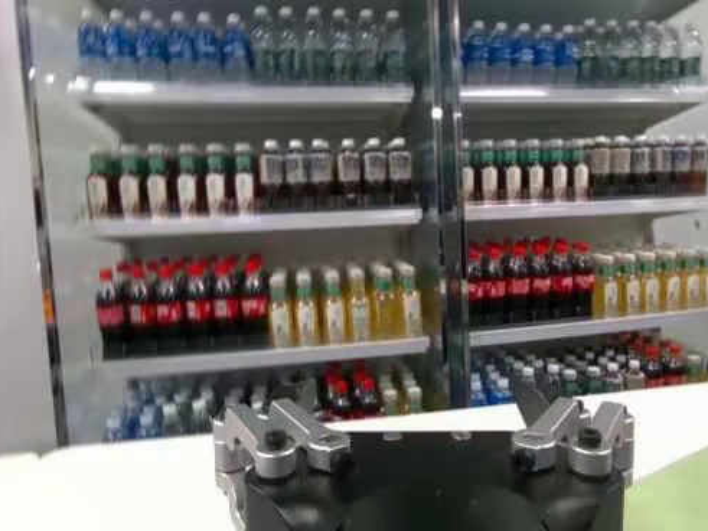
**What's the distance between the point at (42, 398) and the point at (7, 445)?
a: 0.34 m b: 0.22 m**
b

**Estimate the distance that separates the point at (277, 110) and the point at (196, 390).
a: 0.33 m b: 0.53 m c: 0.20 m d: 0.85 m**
d

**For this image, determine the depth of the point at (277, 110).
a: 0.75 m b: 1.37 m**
b

